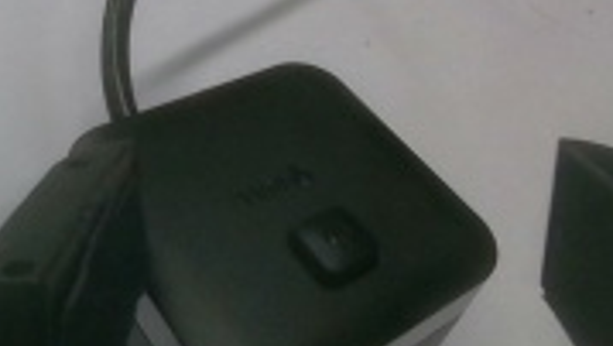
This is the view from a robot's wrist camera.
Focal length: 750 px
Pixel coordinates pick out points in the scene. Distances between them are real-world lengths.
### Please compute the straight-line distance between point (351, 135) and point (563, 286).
about 5.4 cm

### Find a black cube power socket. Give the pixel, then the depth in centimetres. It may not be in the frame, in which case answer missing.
(303, 251), 11.8 cm

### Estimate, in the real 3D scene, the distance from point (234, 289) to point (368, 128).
about 4.6 cm

